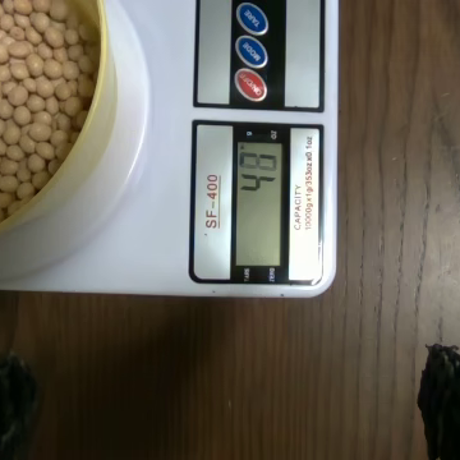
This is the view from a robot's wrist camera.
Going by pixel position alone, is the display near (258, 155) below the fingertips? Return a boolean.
False.
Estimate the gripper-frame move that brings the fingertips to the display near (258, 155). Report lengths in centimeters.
Move the gripper 1.3 cm to the right, 2.3 cm up and 10.2 cm forward.
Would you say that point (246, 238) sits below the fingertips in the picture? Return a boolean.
False.
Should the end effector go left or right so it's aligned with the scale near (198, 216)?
I'd say left.
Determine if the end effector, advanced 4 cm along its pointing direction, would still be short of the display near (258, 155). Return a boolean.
True
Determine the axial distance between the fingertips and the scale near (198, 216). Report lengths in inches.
I'd say 3.5 in.
